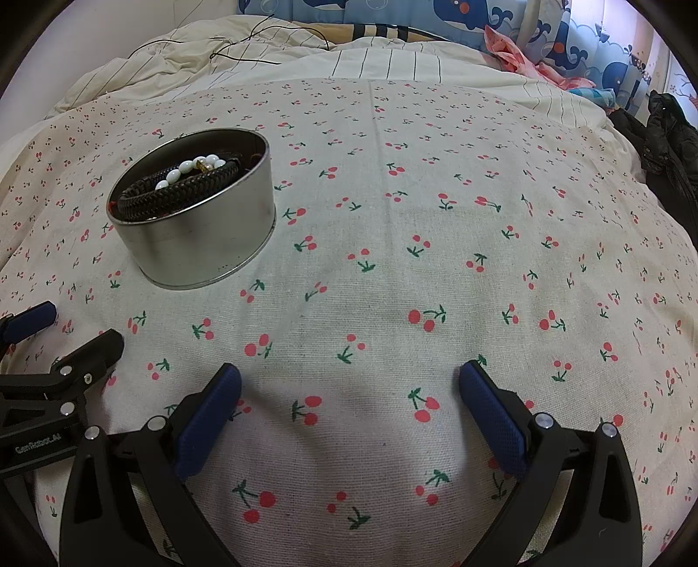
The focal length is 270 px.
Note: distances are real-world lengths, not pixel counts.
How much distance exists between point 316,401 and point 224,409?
0.04 meters

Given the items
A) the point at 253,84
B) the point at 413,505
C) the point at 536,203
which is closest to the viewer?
the point at 413,505

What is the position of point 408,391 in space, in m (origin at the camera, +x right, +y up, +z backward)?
(0.022, -0.037, -0.095)

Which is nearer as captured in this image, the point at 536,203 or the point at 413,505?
the point at 413,505

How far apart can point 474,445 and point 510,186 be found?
6.99 inches

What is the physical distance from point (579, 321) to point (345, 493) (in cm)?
14.9

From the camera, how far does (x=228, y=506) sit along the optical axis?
0.07 metres

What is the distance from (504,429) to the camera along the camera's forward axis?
6.4 centimetres

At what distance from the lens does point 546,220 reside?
0.15 m

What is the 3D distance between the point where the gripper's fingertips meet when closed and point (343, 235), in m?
0.07

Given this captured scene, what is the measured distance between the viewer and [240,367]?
103 millimetres

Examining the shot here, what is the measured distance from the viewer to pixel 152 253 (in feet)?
0.34

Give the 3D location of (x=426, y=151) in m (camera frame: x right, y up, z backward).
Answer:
(0.063, 0.115, -0.192)

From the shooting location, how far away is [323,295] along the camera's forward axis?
0.12 meters

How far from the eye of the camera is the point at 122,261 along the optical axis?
0.418ft

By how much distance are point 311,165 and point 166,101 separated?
1.627ft

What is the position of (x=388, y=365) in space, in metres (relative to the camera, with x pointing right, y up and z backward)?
(0.015, -0.028, -0.102)

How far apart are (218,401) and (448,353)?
0.300ft

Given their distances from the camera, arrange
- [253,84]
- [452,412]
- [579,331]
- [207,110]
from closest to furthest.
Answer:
[452,412], [579,331], [207,110], [253,84]

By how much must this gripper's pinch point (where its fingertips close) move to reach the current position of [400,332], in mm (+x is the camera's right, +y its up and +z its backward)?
(20, 20, 19)

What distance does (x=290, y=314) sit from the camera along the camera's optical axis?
0.379 feet

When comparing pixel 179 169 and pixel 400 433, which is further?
pixel 179 169

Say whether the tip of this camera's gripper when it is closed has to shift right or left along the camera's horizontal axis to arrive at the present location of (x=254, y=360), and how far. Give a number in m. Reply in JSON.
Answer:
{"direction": "left", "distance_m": 0.041}

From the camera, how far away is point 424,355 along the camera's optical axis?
105mm

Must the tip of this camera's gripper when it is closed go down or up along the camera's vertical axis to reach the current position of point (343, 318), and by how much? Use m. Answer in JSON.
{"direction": "up", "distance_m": 0.026}

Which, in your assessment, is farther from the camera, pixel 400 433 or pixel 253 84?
pixel 253 84

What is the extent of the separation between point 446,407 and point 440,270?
0.07 meters
